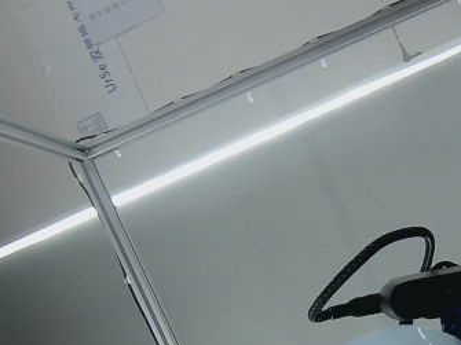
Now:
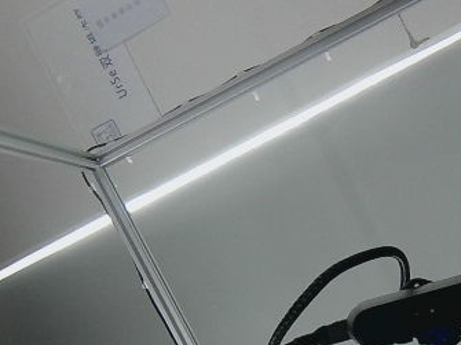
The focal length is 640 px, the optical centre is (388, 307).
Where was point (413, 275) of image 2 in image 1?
moved
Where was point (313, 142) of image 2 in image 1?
[302, 147]
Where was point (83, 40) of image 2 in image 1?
[74, 32]
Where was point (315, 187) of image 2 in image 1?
[302, 193]
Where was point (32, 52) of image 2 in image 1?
[22, 41]
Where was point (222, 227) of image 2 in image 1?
[206, 227]
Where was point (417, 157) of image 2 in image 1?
[405, 169]
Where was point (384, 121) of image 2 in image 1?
[374, 131]
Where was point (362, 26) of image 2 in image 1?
[360, 35]
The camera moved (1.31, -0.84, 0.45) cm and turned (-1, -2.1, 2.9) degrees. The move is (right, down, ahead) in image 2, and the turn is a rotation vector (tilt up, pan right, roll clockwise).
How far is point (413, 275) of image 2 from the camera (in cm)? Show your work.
Same point in image 1: it moved, so can't triangulate
Depth ≈ 37.6 cm
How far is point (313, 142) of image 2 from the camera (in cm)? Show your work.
Same point in image 1: (302, 147)
Lens distortion: small
Corrected for the turn = (302, 147) rotated by (1, 2.1, -2.9) degrees = (317, 140)
Parallax in x = 317 - 313 = 4 px, too small to triangulate
Depth ≈ 232.7 cm
